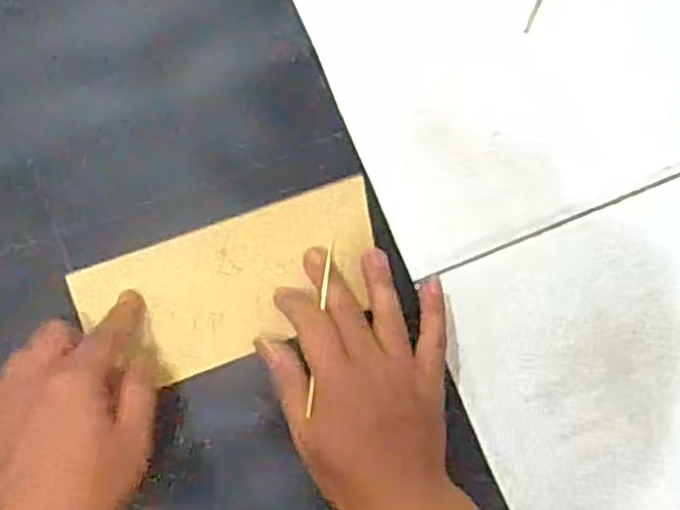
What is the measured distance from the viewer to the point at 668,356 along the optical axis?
1.708ft

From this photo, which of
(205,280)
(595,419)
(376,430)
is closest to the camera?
(376,430)

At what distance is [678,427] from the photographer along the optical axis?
1.734ft

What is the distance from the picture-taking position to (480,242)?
515 millimetres

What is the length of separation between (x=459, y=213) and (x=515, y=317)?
0.260 ft

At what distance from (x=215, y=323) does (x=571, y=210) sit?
254 millimetres

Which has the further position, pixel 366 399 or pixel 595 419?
pixel 595 419

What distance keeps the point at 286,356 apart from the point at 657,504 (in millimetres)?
284

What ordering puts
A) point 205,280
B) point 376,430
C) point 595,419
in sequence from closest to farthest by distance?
point 376,430
point 205,280
point 595,419

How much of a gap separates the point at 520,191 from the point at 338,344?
178 mm

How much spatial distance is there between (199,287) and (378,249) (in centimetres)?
11.7

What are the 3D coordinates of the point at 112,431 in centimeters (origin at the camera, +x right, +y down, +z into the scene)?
(-11.6, 9.0, 37.1)

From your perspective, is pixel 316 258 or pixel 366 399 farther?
pixel 316 258

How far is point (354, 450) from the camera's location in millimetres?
421

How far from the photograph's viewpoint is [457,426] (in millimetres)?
491

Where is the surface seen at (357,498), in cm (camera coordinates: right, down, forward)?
(0.9, 13.6, 41.6)

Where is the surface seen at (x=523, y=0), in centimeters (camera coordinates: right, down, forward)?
(12.8, -17.9, 52.7)

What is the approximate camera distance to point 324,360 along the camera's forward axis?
433 mm

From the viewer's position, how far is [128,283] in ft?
1.483

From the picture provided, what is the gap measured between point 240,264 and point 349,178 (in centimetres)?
9.1

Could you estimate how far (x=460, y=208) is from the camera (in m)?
0.513

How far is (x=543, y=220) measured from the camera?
1.699 ft

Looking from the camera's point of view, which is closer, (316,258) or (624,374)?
(316,258)
